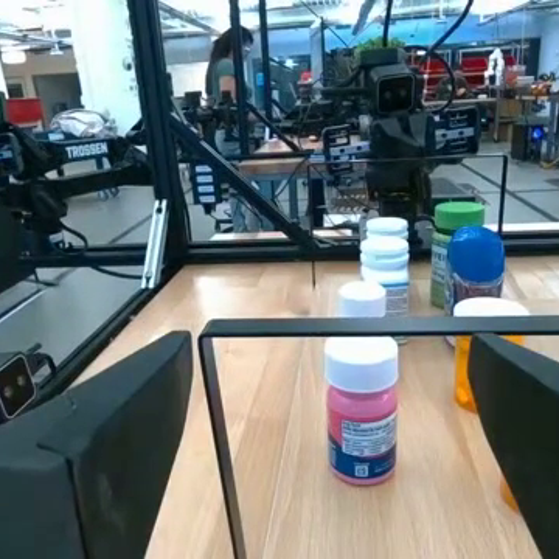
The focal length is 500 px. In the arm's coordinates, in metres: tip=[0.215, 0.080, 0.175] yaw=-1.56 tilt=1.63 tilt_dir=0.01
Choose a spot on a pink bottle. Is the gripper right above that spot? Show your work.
Pink bottle: pixel (364, 412)
Where the gripper would land: below the image
Offset right in the image: about 0.024 m
Offset up in the image: about 0.132 m
Image right, in the arm's axes = (cos(yaw), sin(yaw)) = (cos(-1.56), sin(-1.56)) = (0.011, -1.000)
Image up, in the arm's axes = (-sin(yaw), cos(yaw)) = (1.000, 0.011)
Move = offset right * image right + offset up * image up = 0.024 * (0.011, -1.000) + 0.132 * (1.000, 0.011) = (0.132, -0.023) m
Target = tip + move = (0.215, 0.080) + (0.132, -0.023) = (0.347, 0.057) m
Length of the move = sqrt(0.132^2 + (-0.023)^2) = 0.134 m
Lined up (within 0.02 m)? 0.134 >= 0.02, so no
